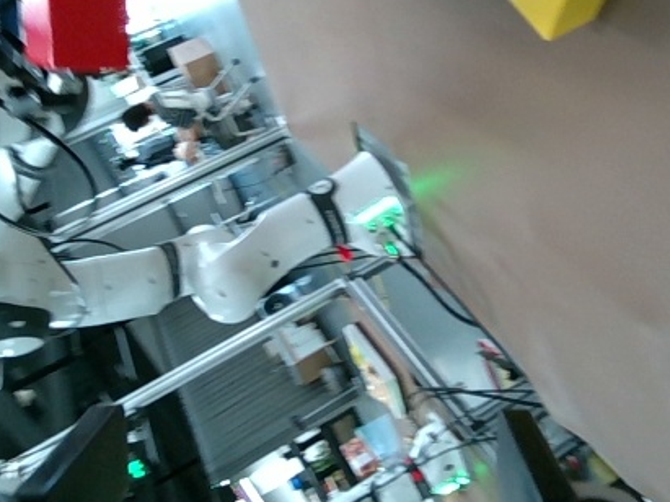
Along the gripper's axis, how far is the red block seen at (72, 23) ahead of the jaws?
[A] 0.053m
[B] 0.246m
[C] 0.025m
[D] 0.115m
[B]

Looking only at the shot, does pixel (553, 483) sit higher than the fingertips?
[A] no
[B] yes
[A]

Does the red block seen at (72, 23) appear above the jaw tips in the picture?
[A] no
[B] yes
[B]

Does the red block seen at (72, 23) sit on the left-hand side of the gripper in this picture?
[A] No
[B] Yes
[B]

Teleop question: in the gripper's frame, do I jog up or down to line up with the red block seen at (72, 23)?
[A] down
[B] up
[B]

